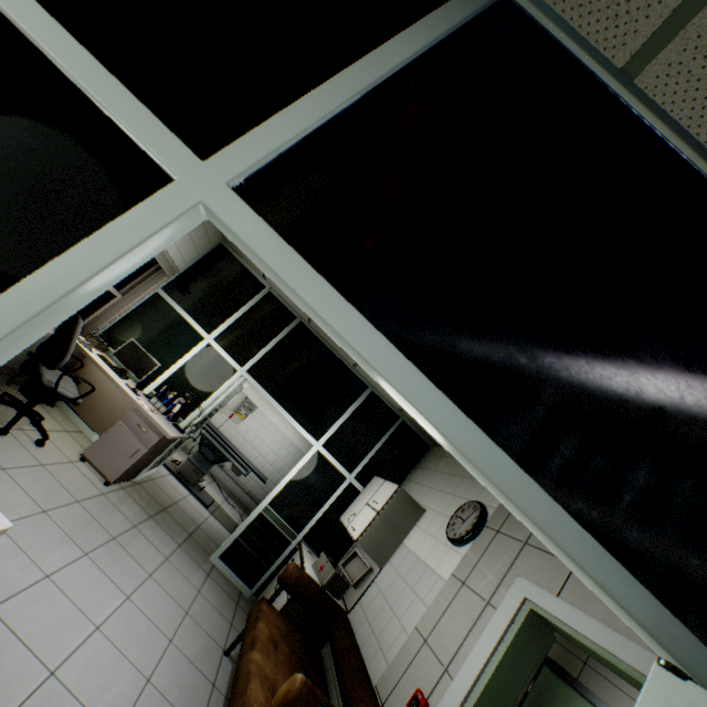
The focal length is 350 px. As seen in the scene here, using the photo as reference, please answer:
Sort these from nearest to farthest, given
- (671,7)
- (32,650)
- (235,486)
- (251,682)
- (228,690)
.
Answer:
(671,7), (32,650), (251,682), (228,690), (235,486)

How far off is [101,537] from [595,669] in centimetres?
614

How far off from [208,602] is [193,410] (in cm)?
239

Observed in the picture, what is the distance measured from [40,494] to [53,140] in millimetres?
3536

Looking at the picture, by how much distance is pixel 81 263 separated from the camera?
693 millimetres

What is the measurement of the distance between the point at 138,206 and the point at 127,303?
17.3 feet

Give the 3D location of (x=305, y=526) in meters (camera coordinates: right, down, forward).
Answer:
(-0.68, 2.46, 5.04)

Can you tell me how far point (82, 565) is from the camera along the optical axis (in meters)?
2.80

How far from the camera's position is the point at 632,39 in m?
1.07

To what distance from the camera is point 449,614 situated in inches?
103

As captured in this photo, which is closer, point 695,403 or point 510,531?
point 695,403

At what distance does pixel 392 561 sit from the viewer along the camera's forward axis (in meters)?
3.88

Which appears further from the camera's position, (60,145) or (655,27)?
(655,27)

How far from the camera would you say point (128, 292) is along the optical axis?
5.18 metres

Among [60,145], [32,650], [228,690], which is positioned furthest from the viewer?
[228,690]

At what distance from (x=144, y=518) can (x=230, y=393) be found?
1.85 meters

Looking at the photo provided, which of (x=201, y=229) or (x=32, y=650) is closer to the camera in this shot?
(x=32, y=650)

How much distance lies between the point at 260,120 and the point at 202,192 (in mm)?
267

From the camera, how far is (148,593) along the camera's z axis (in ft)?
10.4

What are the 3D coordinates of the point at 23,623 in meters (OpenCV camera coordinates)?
(-1.93, 1.58, 2.06)

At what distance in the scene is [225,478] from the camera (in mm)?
8250

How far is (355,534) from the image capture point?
409 cm

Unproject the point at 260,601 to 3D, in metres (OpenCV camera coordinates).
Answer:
(-0.90, 2.39, 3.41)
